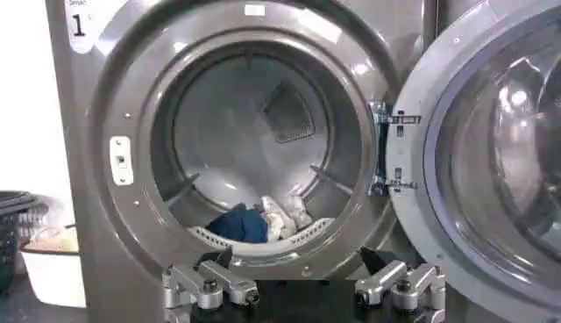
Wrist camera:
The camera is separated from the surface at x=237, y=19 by 0.19 m.
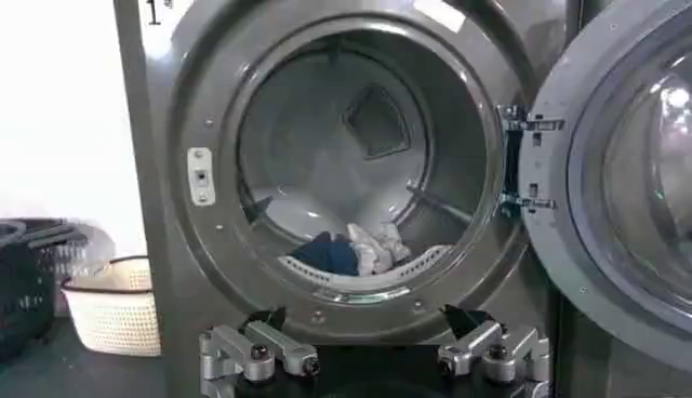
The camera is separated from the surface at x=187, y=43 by 0.22 m.
